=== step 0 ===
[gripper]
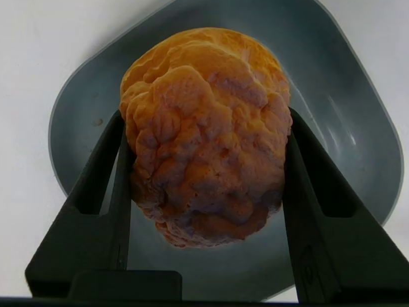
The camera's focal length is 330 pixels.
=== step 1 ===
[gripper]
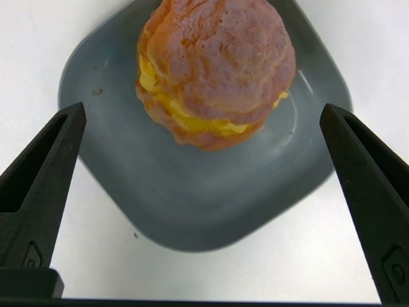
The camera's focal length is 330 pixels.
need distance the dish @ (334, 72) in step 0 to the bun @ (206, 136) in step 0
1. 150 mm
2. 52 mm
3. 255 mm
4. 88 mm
4
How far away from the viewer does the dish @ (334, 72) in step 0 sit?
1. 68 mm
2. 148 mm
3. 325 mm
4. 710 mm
2
